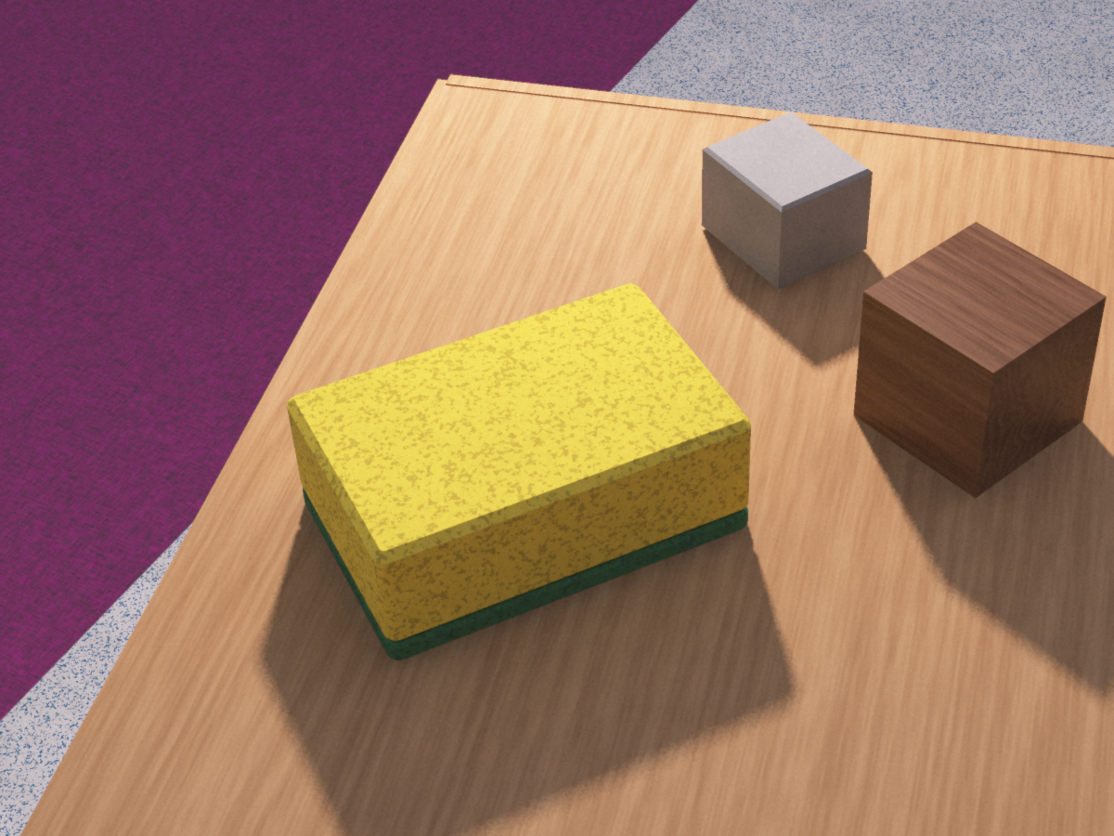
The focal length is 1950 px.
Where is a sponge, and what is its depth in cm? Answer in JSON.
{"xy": [520, 467], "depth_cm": 44.6}
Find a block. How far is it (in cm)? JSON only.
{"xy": [785, 199], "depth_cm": 52.8}
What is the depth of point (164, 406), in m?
2.360
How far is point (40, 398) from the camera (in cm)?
238.0
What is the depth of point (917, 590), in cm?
46.1
